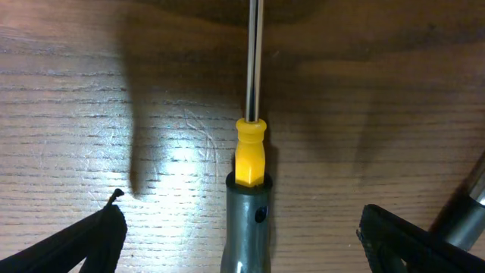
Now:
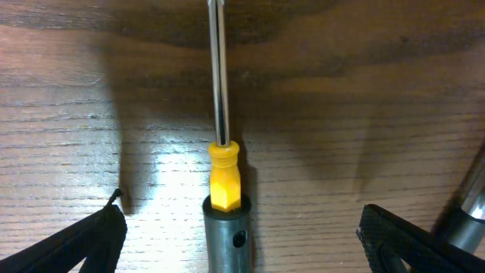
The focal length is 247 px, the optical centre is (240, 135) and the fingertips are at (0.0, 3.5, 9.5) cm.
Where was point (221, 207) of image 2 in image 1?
[245, 182]
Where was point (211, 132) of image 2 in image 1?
[237, 110]
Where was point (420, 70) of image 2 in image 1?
[443, 58]
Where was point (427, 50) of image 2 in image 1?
[452, 39]
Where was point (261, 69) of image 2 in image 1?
[291, 49]
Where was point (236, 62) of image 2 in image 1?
[269, 41]
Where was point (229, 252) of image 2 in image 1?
[249, 227]
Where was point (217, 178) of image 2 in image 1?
[243, 154]
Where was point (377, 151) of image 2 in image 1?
[393, 136]
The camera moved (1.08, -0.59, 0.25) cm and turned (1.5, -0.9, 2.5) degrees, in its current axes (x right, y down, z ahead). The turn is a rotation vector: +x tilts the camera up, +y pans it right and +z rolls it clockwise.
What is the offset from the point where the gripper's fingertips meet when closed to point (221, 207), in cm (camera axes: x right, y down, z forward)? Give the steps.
In image 1: (245, 182)
Lens distortion: small
With the camera's turn undone = (245, 182) rotated by (-1.5, 0.9, -2.5) degrees = (251, 188)
Parallax in x = 251 - 221 = 30 px
Pixels from centre = 251 - 240 = 11 px
Depth = (focal length * move right - pixels from centre * move ahead) / parallax = (247 * 1.08 - 11 * 0.25) / 30 = (266.76 - 2.75) / 30 = 264.01 / 30 = 8.8 cm
Right of the camera = (x - centre x) * depth / focal length = (221 - 240) * 8.8 / 247 = -0.7 cm
Down from the camera = (y - centre y) * depth / focal length = (207 - 135) * 8.8 / 247 = 2.6 cm
From the fingertips = (right, down, depth) - fingertips = (-0.7, 2.6, 8.8) - (0.0, 3.5, 9.5) = (-0.7, -0.9, -0.7) cm
Would closing now pinch that exact spot? maybe
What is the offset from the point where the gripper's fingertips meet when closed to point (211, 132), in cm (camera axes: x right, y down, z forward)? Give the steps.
In image 1: (237, 110)
Lens distortion: small
With the camera's turn undone = (237, 110) rotated by (-1.5, 0.9, -2.5) degrees = (240, 117)
Parallax in x = 240 - 211 = 29 px
Pixels from centre = 240 - 240 = 0 px
Depth = (focal length * move right - pixels from centre * move ahead) / parallax = (247 * 1.08 - 0 * 0.25) / 29 = (266.76 - 0) / 29 = 266.76 / 29 = 9.2 cm
Right of the camera = (x - centre x) * depth / focal length = (211 - 240) * 9.2 / 247 = -1.1 cm
Down from the camera = (y - centre y) * depth / focal length = (132 - 135) * 9.2 / 247 = -0.1 cm
From the fingertips = (right, down, depth) - fingertips = (-1.1, -0.1, 9.2) - (0.0, 3.5, 9.5) = (-1.1, -3.6, -0.3) cm
Would closing now pinch that exact spot? no
